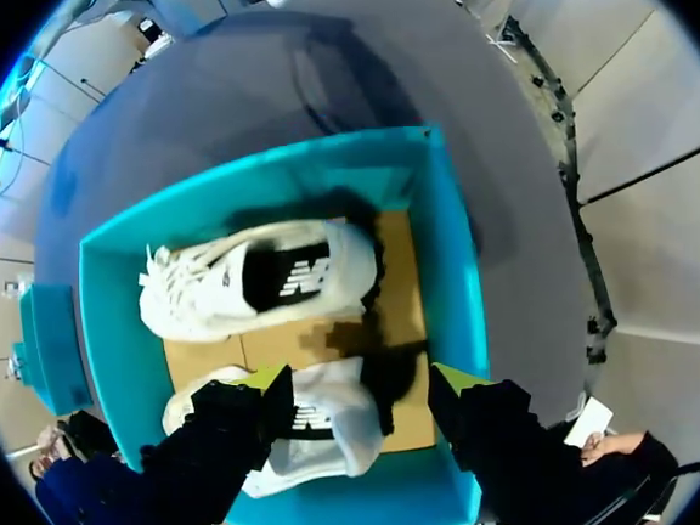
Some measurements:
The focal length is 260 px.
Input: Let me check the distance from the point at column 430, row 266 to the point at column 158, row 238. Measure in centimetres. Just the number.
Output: 29.0
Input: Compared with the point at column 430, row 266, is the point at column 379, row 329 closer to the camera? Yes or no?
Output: No.
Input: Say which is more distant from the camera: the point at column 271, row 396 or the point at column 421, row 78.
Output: point at column 421, row 78
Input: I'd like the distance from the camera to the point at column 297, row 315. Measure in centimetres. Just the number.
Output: 17.9
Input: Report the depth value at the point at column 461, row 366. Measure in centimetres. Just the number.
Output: 14.6
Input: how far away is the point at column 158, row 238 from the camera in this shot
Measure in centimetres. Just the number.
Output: 23.5
